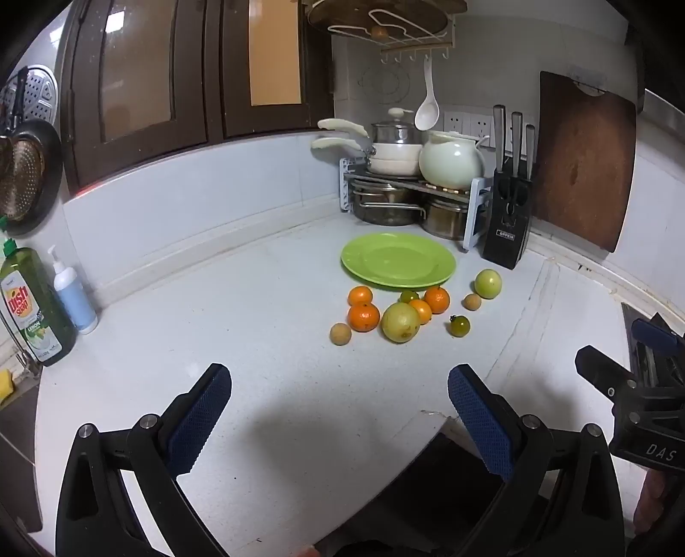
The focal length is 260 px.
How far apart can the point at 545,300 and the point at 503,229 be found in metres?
0.172

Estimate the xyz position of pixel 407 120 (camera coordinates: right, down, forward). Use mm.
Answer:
(181, -450, 577)

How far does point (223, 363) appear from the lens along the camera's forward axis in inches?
11.89

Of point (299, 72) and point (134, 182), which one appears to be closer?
point (134, 182)

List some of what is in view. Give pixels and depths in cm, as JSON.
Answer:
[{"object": "white kettle", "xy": [452, 161], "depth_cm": 46.0}, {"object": "green plate", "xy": [398, 260], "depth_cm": 50.1}, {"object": "large yellow-green fruit", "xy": [400, 322], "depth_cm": 30.9}, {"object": "black knife block", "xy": [507, 219], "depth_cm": 44.3}]

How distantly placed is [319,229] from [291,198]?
0.115 meters

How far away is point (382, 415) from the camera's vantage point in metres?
0.243

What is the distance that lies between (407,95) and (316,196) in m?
0.404

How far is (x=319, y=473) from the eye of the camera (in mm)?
193

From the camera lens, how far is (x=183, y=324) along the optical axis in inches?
14.33

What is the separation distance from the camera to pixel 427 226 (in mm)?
625

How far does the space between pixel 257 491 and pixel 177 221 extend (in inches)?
20.80

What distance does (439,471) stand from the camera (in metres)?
0.201

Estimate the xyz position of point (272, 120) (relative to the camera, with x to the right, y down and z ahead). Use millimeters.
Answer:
(-179, -450, 577)

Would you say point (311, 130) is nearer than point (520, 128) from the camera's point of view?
No

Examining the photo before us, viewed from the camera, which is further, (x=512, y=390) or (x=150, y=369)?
(x=150, y=369)

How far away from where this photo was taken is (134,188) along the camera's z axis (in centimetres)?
38.1

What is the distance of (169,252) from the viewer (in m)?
0.489
